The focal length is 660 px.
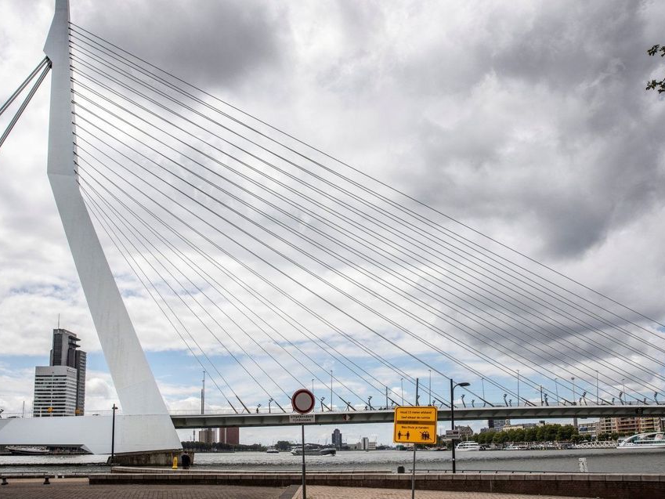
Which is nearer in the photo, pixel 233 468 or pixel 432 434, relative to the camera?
pixel 432 434

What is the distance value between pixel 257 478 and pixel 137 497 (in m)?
6.08

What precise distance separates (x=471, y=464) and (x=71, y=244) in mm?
38477

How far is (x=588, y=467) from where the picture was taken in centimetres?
4715

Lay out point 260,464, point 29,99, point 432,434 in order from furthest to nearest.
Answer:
point 260,464
point 29,99
point 432,434

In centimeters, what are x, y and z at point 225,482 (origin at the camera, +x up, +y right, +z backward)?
(-814, -373, -2315)

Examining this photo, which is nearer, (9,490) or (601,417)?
(9,490)

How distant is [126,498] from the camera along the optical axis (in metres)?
16.7

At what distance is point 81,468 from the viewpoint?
45.7 meters

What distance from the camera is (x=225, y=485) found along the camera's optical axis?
22804 mm

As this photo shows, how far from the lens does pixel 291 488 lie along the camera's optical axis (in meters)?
19.1

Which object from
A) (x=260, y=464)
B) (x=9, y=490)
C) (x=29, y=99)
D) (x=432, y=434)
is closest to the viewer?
(x=432, y=434)

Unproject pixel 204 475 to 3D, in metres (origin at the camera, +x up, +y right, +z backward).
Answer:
(-8.08, -4.59, -23.63)

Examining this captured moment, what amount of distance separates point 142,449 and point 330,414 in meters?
23.3

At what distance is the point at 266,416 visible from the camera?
195ft

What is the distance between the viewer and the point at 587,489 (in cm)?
1803

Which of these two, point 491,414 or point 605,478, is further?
point 491,414

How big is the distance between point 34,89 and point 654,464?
50834 millimetres

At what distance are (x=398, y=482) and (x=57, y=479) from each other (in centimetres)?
1548

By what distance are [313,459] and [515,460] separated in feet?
80.0

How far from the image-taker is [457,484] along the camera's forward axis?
817 inches

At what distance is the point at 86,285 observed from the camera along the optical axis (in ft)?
122

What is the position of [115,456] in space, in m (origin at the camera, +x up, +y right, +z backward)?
(-13.37, -14.03, -42.75)
